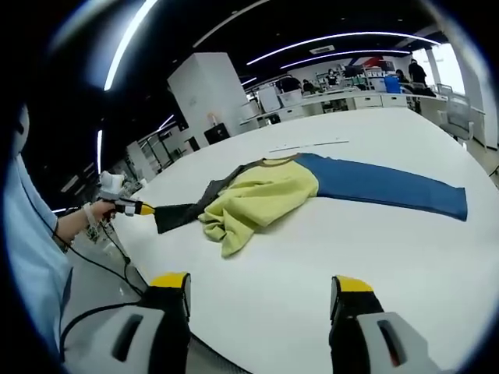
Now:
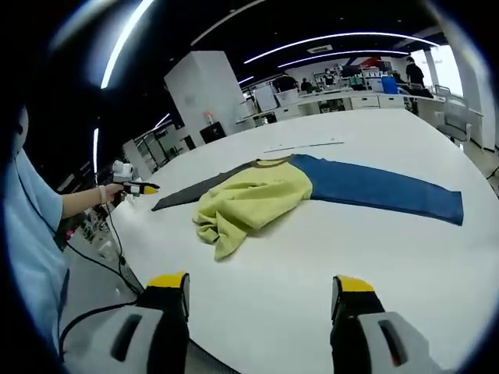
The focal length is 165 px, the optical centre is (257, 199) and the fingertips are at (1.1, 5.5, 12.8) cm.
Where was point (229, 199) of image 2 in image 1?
[236, 197]
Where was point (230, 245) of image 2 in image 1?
[237, 242]
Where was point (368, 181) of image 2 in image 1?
[373, 178]
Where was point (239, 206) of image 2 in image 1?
[246, 204]
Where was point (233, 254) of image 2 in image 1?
[240, 251]
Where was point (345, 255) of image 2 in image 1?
[350, 252]
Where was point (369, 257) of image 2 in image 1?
[374, 253]
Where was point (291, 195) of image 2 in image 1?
[298, 192]
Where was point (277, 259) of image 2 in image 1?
[284, 256]
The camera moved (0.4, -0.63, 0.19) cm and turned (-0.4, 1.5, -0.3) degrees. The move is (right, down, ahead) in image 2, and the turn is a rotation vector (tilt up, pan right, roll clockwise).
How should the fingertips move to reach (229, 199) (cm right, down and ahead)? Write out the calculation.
In image 1: (236, 197)
Lens distortion: small
Corrected for the turn = (236, 197) rotated by (0.4, -1.5, 0.3) degrees = (232, 196)
Shift in x = 232 - 229 = 3 px, too small to triangulate
Depth by eye ≈ 28.9 cm
Right of the camera = (x - centre x) · depth / focal length = (229 - 257) · 28.9 / 165 = -4.9 cm
Down from the camera = (y - centre y) · depth / focal length = (199 - 199) · 28.9 / 165 = 0.0 cm
Offset = (right, down, depth) - fingertips = (-4.9, 0.0, 28.9) - (1.1, 5.5, 12.8) = (-6.0, -5.5, 16.1) cm
If I closed now, would that point be between the fingertips? no
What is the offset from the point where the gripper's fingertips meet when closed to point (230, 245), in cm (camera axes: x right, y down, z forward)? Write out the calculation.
In image 1: (237, 242)
Lens distortion: small
Corrected for the turn = (237, 242) rotated by (0.4, -1.5, 0.3) degrees = (232, 241)
Shift in y = 241 - 245 = -4 px, too small to triangulate
Depth by eye ≈ 24.8 cm
Right of the camera ≈ -4.3 cm
Down from the camera ≈ 7.2 cm
Offset = (right, down, depth) - fingertips = (-4.3, 7.2, 24.8) - (1.1, 5.5, 12.8) = (-5.4, 1.7, 12.0) cm
If I closed now, would that point be between the fingertips? no
